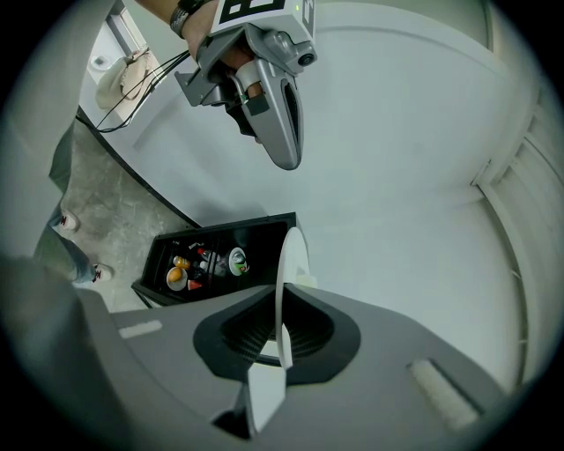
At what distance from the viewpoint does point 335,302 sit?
7.0 centimetres

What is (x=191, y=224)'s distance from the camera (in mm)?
1049

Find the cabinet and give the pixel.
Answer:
(219, 259)

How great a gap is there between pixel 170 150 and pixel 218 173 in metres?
0.304

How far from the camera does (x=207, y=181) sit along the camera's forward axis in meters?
0.721

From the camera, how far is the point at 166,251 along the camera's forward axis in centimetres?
75.5

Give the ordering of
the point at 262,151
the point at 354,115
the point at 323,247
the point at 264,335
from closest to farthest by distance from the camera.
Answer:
the point at 264,335 → the point at 354,115 → the point at 262,151 → the point at 323,247

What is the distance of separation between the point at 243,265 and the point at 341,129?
2.563ft

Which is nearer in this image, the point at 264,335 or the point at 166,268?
the point at 264,335

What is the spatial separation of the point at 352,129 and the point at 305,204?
50.6 cm

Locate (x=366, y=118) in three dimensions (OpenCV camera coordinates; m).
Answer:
(0.337, -0.422, 0.407)

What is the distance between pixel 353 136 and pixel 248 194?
0.642 m

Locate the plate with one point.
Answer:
(293,255)

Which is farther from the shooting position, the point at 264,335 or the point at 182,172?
the point at 182,172

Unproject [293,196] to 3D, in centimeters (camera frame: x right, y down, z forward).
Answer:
(6.0, -15.5, 80.1)

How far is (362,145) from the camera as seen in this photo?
1.665 ft

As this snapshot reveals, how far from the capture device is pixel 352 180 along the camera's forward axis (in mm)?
670

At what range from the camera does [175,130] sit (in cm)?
46.0

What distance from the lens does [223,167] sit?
2.121ft
